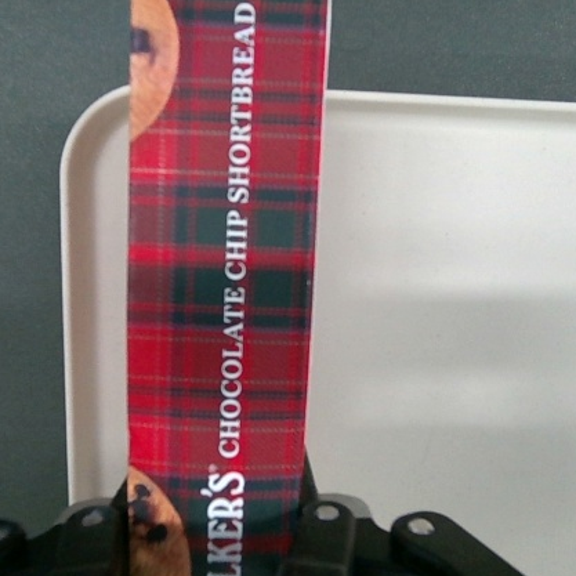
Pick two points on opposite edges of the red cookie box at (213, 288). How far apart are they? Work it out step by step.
Physical span: about 3.9 cm
Edge pixels: (127, 287), (312, 290)
Span in the image = sqrt((312 - 127)^2 + (290 - 287)^2) = 185 px
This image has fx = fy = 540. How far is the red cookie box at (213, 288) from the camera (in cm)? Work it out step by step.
Depth = focal length * physical span / span in the image = 540 * 3.9 / 185 = 11.4 cm
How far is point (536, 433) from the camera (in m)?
0.23
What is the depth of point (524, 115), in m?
0.20
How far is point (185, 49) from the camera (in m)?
0.11
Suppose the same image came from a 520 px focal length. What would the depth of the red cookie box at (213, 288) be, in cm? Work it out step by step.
Depth = focal length * physical span / span in the image = 520 * 3.9 / 185 = 11.0 cm
